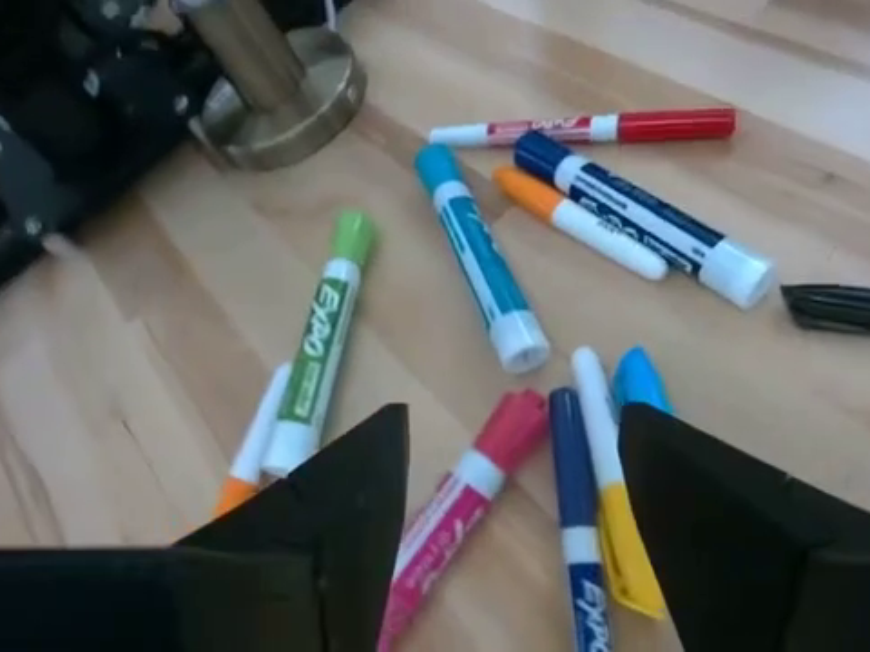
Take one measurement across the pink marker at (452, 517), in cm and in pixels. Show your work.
Physical size ≈ 1.5 cm
Opposite edges: (431, 502), (469, 529)
Apparent size = √((469 − 431)² + (529 − 502)²) = 47 px
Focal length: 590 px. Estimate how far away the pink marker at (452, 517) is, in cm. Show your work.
Depth = focal length × physical size ÷ apparent size = 590 × 1.5 ÷ 47 = 18.8 cm
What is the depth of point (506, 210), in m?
0.26
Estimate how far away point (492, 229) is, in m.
0.25
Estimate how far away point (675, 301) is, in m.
0.21
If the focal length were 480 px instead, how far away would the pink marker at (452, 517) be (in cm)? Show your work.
Depth = focal length × physical size ÷ apparent size = 480 × 1.5 ÷ 47 = 15.3 cm
